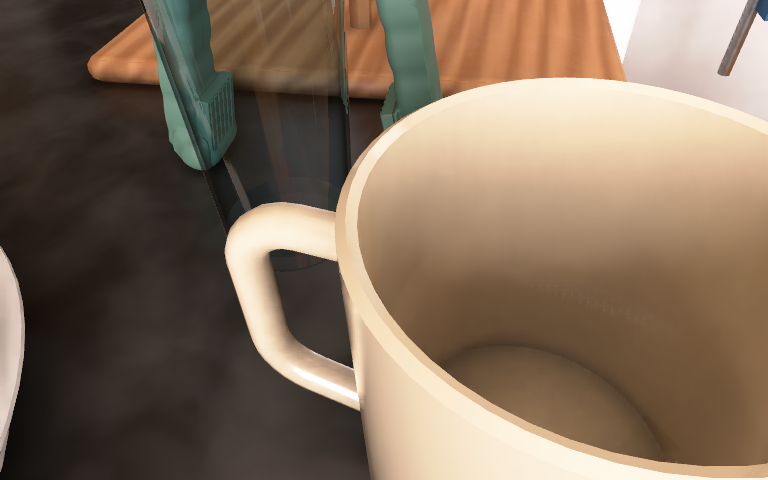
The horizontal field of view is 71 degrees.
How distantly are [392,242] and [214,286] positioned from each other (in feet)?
0.419

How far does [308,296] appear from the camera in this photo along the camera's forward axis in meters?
0.229

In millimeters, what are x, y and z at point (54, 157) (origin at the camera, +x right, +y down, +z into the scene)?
(-187, -47, 309)

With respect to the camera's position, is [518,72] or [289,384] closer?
[289,384]

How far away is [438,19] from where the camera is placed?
0.389 metres

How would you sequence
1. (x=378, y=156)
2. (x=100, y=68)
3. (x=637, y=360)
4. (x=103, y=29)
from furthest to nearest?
(x=103, y=29) > (x=100, y=68) > (x=637, y=360) > (x=378, y=156)

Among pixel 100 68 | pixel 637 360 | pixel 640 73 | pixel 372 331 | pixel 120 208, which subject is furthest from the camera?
pixel 640 73

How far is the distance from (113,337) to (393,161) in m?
0.157

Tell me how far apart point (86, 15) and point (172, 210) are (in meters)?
0.294

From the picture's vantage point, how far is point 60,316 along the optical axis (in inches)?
8.87

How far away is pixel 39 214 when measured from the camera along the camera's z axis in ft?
0.896

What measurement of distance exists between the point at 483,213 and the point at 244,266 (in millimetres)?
68

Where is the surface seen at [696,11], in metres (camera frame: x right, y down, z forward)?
(0.959, -0.701, 1.668)

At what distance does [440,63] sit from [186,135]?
0.524 ft

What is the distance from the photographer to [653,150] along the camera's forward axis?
13.4 cm

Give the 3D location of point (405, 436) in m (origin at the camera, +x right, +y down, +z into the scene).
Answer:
(0.004, 0.033, 0.090)

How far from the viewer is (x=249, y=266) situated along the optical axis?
0.133 m

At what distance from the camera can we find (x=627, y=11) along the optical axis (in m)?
0.797

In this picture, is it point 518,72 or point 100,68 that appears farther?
point 100,68

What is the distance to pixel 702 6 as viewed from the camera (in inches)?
65.19

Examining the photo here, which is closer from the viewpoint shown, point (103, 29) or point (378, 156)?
point (378, 156)

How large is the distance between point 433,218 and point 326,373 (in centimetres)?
5.8

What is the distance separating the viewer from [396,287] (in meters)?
0.147
